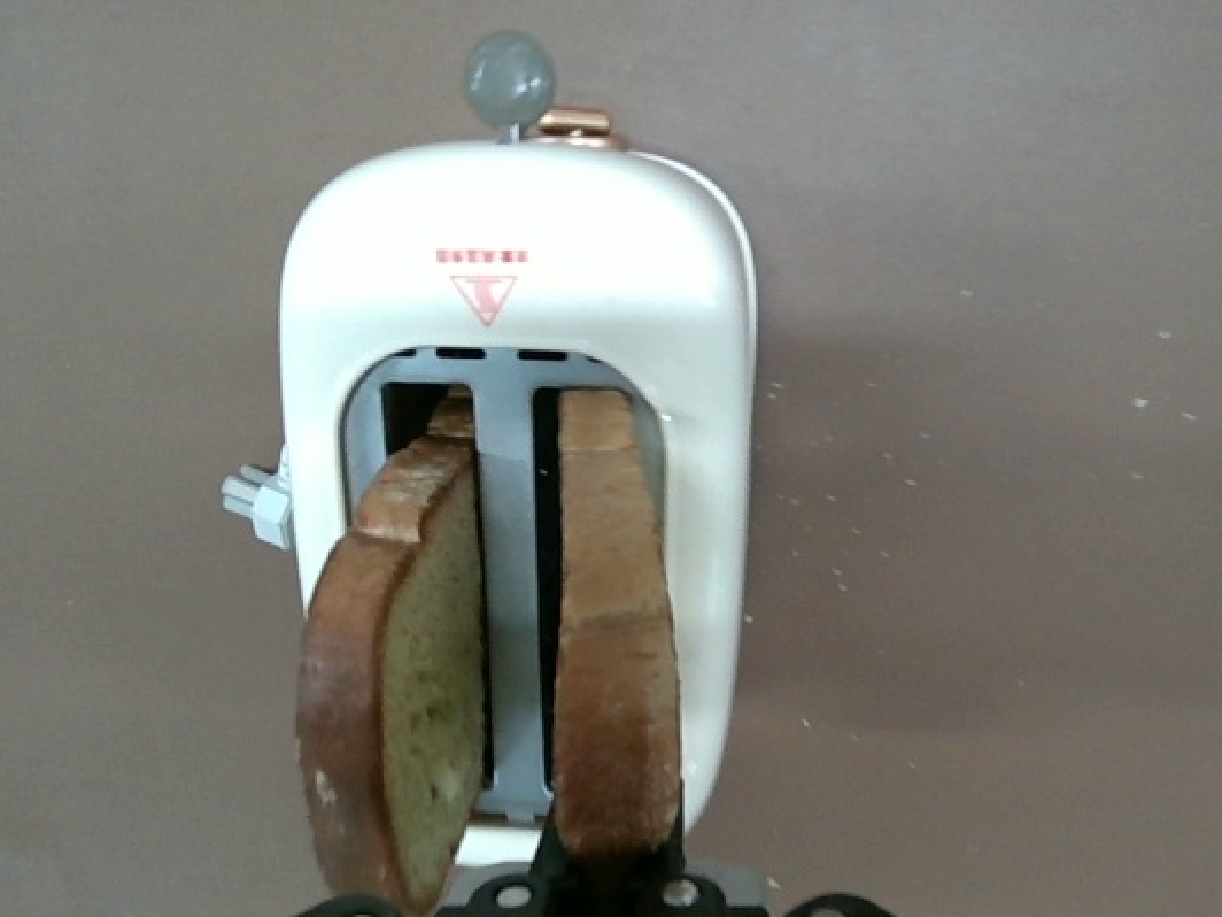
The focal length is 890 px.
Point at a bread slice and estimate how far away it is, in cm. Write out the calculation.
Location: (621, 663)
Opposite edges: (560, 625), (671, 623)
Span in pixels = √((671 − 560)² + (625 − 623)²) = 111 px
Actual span ≈ 1.6 cm
Distance from the camera = focal length × actual span ÷ span in pixels = 890 × 1.6 ÷ 111 = 12.8 cm
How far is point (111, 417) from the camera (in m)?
0.41
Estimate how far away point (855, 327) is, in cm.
38.1
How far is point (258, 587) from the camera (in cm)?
43.6
